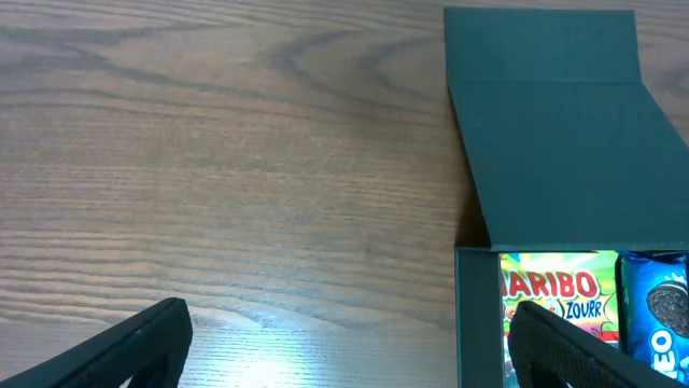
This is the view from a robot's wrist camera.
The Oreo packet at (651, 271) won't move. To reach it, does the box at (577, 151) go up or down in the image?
down
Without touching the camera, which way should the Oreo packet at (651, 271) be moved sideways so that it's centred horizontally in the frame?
left
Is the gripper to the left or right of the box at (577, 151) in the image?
left
